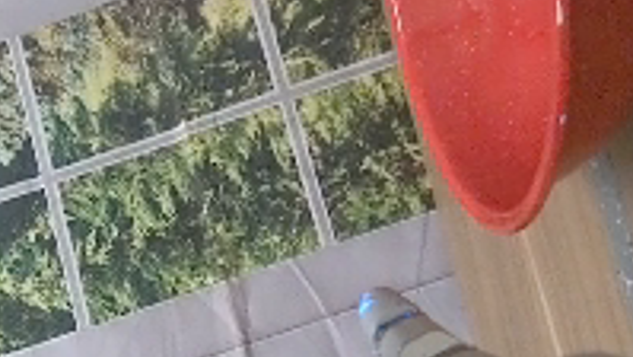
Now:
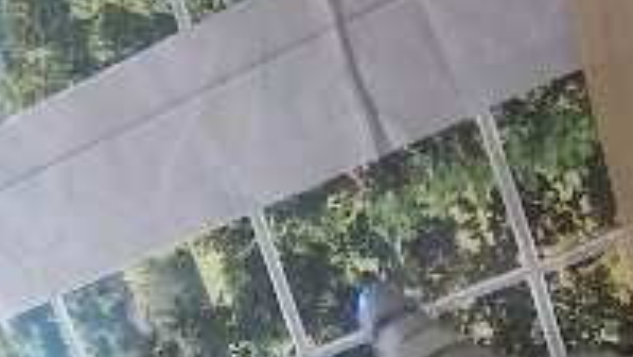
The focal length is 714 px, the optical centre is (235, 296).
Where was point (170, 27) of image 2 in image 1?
[67, 324]
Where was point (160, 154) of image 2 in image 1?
out of view
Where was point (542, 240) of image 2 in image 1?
out of view
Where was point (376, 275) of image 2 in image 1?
out of view
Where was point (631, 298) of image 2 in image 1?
out of view
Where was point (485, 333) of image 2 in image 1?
out of view
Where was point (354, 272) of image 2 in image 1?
out of view
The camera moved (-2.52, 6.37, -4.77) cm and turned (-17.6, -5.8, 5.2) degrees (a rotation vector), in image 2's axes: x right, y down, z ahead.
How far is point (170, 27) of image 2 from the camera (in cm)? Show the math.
Match in image 1: (67, 324)
Lens distortion: small, but non-square pixels can throw off triangulation
Estimated depth ≈ 58.4 cm
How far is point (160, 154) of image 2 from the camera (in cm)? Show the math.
Match in image 1: out of view, so can't triangulate
Estimated depth ≈ 60.3 cm
